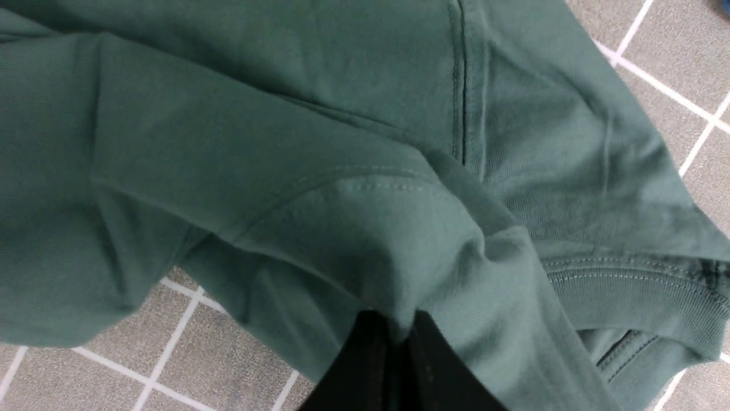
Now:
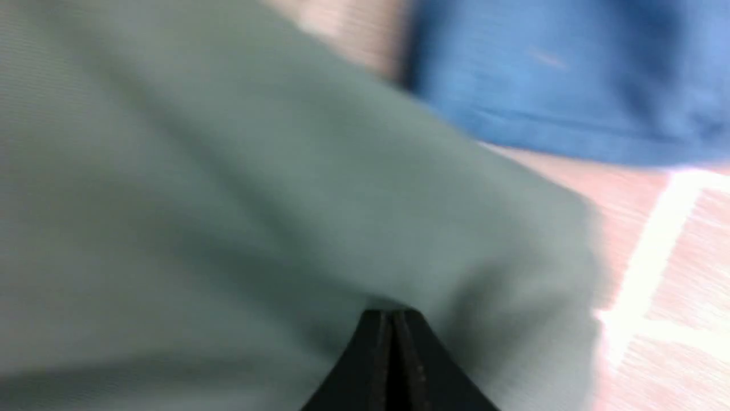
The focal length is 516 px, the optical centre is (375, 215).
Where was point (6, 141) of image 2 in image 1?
out of view
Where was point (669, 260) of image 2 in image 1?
out of view
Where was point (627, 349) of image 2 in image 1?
out of view
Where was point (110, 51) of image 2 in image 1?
out of view
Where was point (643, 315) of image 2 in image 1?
out of view
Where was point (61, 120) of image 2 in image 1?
out of view
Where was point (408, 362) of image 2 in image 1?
on the gripper
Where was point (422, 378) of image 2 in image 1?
on the gripper
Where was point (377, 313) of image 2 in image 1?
on the gripper
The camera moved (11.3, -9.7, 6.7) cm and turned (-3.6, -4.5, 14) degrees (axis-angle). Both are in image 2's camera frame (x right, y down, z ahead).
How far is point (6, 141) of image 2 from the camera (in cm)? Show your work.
In image 1: out of view, so can't triangulate
Depth ≈ 11.6 cm
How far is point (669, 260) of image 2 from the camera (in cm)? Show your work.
In image 1: out of view, so can't triangulate
Depth ≈ 14.2 cm
